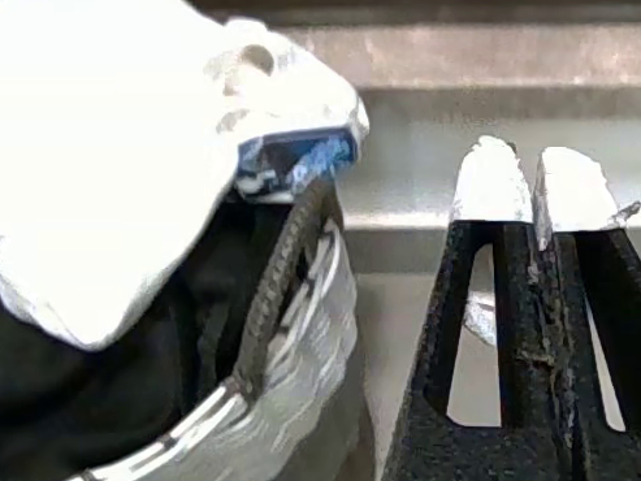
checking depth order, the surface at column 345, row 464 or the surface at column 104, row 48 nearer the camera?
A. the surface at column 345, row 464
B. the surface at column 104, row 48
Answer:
B. the surface at column 104, row 48
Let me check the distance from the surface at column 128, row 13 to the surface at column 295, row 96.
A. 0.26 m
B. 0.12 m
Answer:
B. 0.12 m
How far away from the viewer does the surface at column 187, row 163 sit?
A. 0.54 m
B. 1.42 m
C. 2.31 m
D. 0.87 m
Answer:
A. 0.54 m
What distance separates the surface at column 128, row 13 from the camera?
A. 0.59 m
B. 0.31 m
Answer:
A. 0.59 m
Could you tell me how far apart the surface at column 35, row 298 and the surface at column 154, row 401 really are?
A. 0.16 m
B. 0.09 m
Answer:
B. 0.09 m
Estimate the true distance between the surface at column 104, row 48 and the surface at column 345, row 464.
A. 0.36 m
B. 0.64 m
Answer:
A. 0.36 m
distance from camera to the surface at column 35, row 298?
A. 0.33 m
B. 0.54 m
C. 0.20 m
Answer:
B. 0.54 m
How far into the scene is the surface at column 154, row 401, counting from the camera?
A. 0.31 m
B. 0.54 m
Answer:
B. 0.54 m
